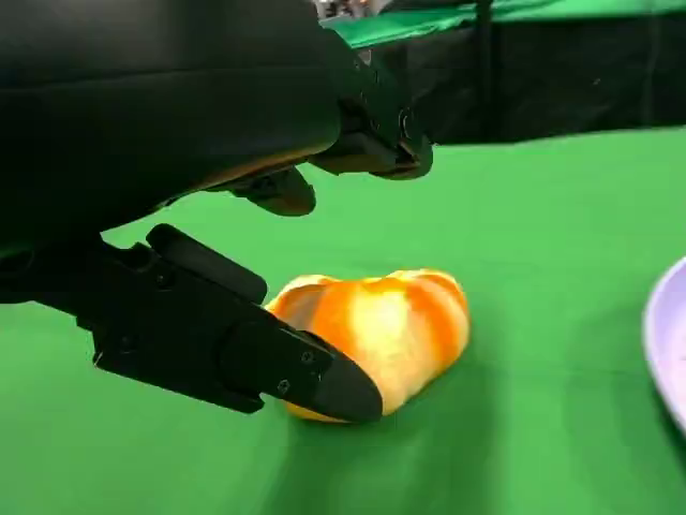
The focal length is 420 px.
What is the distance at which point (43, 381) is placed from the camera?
0.874ft

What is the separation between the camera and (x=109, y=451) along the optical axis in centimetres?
20.5

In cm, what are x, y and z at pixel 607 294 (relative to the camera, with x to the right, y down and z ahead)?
(13.7, 1.9, 22.2)

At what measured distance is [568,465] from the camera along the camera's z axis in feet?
0.496

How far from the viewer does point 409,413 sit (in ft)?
0.606

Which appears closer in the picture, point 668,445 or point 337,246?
point 668,445

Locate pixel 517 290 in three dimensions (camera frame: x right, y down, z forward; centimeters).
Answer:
(9.6, 1.8, 24.1)

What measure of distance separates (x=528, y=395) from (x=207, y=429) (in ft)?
0.488

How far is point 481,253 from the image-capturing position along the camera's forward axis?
281 mm

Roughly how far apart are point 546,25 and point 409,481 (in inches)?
27.89

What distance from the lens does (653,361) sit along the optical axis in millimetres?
150

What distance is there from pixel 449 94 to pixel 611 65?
0.799 feet

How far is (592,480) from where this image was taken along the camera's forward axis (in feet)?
0.476

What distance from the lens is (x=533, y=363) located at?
0.193 meters

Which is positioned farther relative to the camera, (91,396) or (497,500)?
(91,396)

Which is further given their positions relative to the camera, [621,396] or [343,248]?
[343,248]

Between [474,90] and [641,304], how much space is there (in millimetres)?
586
